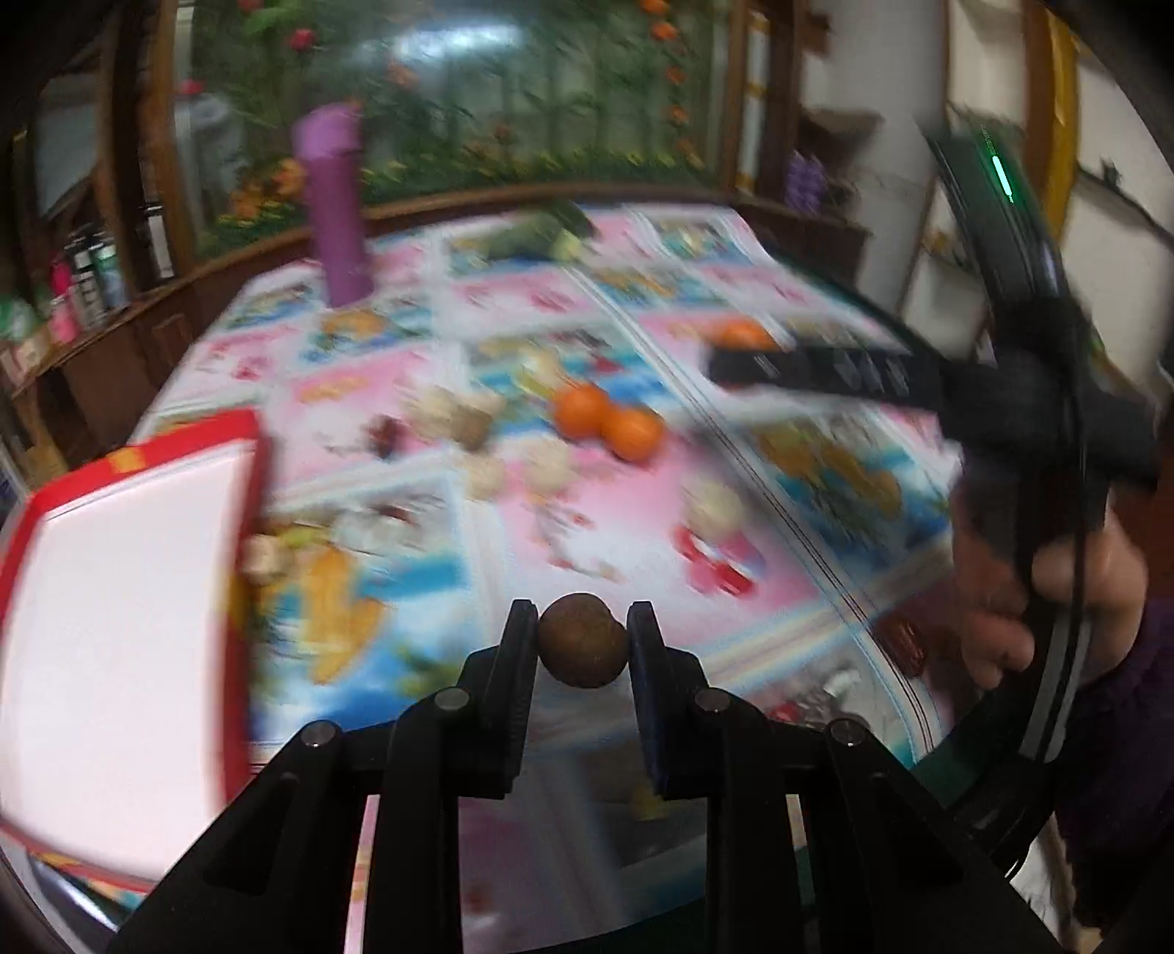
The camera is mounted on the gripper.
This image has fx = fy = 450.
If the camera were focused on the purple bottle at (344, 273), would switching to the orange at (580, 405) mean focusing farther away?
No
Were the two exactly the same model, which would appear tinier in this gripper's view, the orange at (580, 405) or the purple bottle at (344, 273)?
The purple bottle
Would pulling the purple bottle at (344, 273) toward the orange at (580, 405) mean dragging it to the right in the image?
Yes
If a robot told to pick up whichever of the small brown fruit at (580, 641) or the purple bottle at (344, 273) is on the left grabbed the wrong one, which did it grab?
The small brown fruit
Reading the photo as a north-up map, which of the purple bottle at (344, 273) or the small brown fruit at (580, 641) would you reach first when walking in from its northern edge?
The purple bottle
